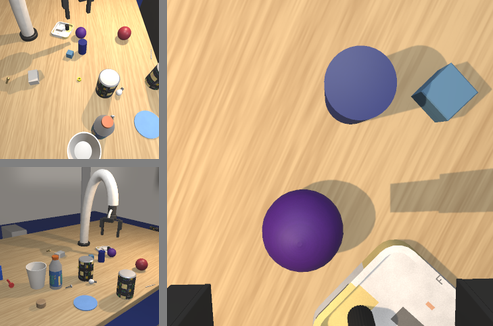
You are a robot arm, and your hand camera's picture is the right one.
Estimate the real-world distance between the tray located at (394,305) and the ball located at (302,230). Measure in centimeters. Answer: 11.8 centimeters
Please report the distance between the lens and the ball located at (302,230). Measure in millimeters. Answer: 186 millimeters
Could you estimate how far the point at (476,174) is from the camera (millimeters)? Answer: 241 millimeters
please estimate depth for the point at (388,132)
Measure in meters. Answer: 0.237 meters
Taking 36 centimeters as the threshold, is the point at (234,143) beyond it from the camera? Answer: no
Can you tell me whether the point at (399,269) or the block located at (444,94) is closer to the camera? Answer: the block located at (444,94)
